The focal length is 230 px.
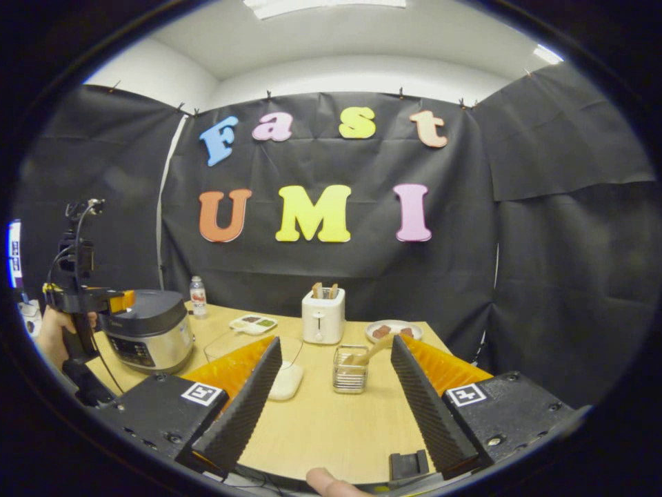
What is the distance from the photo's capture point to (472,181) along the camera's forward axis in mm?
898

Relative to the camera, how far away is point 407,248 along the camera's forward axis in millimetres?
926

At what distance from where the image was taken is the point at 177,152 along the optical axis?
3.185 ft

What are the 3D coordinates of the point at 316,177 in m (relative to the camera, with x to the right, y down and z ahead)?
(-0.072, -0.387, 1.014)

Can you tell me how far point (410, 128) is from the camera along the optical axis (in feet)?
3.177

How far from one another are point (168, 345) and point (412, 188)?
109.3cm

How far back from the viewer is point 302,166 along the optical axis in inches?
39.95

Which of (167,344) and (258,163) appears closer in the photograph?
(167,344)

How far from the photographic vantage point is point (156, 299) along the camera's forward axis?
40.7cm

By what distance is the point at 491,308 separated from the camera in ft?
2.857

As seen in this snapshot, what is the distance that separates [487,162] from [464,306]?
87.0cm

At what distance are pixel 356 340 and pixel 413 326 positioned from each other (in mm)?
230

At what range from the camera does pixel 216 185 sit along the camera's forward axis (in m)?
1.008

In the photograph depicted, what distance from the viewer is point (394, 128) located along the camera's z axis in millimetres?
980

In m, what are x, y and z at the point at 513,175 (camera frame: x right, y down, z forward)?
(0.871, -0.406, 0.726)

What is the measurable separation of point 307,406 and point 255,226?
881mm

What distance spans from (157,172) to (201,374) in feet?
4.161

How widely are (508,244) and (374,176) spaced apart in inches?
29.81

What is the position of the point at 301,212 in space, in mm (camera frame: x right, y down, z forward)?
(-136, -187, 1005)

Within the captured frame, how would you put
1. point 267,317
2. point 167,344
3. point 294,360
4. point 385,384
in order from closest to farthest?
point 167,344 < point 385,384 < point 294,360 < point 267,317

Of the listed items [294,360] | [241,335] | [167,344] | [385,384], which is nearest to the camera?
[167,344]

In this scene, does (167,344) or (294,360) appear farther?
(294,360)

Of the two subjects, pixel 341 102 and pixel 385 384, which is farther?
pixel 341 102
